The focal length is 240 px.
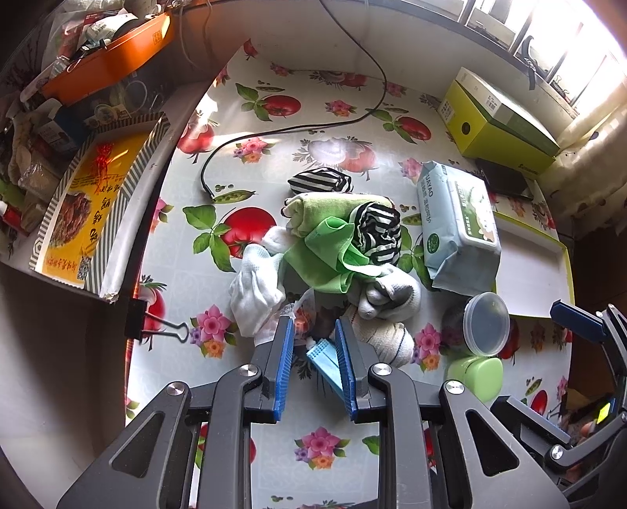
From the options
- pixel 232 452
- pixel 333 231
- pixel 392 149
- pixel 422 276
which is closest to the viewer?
pixel 232 452

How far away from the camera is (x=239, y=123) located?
12.99 inches

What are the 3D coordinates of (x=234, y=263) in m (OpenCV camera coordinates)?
(-0.088, 0.001, 0.264)

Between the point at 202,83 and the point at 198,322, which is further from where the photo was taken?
the point at 202,83

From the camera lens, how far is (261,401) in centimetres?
7.0

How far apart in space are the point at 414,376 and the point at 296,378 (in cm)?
13.5

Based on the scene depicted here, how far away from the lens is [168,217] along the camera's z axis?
0.271m

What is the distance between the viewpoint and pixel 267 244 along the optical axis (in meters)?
0.235

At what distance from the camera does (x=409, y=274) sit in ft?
0.901

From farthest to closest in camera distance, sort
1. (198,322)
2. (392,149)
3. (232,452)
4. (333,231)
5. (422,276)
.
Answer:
(392,149) > (422,276) > (198,322) > (333,231) > (232,452)

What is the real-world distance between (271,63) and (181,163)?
314 mm

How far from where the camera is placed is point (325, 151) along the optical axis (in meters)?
0.325

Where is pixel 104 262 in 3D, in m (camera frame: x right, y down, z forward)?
(-0.292, 0.000, 0.246)

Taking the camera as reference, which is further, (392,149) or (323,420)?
(392,149)

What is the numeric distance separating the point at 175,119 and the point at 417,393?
51.8 cm

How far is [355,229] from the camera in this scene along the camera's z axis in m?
0.219

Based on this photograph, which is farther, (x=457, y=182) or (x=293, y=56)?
(x=293, y=56)

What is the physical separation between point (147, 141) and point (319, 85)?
34.1 cm

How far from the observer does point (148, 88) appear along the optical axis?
29.8 cm

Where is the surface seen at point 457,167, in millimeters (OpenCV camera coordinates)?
(256, -169, 346)

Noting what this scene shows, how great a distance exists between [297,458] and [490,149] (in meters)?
0.573

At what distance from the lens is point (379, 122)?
36.2 cm

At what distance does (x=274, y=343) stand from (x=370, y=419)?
0.051m
